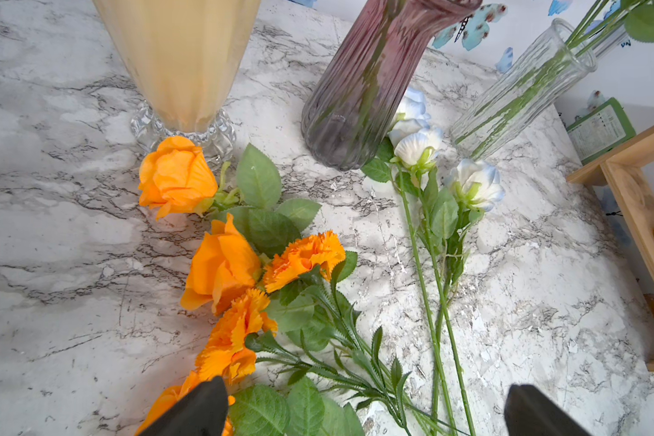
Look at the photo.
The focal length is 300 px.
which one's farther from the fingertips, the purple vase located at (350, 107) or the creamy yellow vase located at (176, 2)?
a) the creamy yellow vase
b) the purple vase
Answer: b
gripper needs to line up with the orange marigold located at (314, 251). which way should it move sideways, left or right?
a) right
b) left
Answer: b
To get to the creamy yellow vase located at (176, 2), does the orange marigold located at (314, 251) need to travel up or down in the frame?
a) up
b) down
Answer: a
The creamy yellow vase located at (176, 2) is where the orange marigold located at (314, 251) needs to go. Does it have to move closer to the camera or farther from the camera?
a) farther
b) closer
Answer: b
